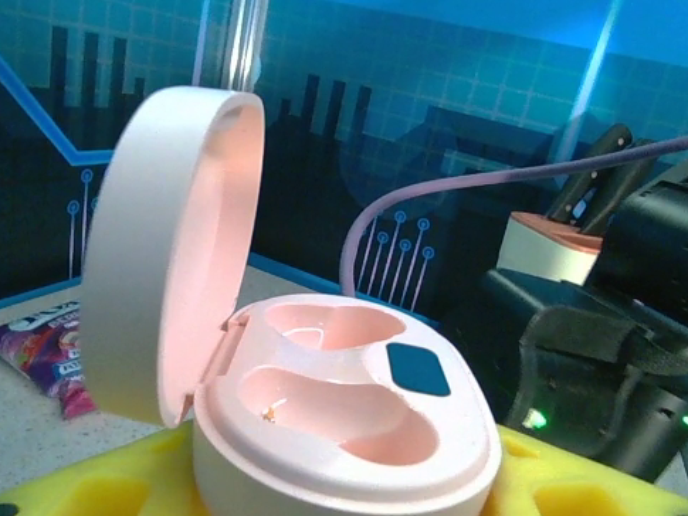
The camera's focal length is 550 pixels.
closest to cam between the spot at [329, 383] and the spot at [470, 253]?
the spot at [329, 383]

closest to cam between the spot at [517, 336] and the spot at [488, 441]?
the spot at [488, 441]

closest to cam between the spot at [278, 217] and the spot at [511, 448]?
the spot at [511, 448]

